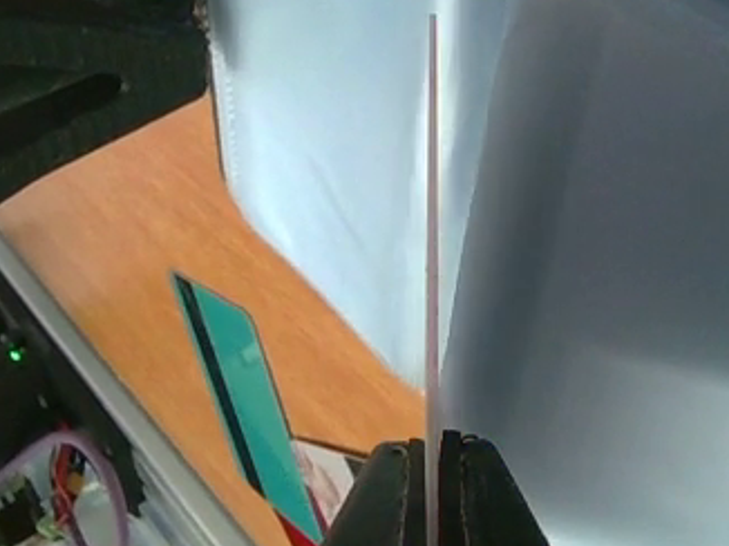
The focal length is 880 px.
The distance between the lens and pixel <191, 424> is 350 millimeters.
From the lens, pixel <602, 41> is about 84 millimeters away.
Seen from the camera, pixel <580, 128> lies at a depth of 92 millimeters.
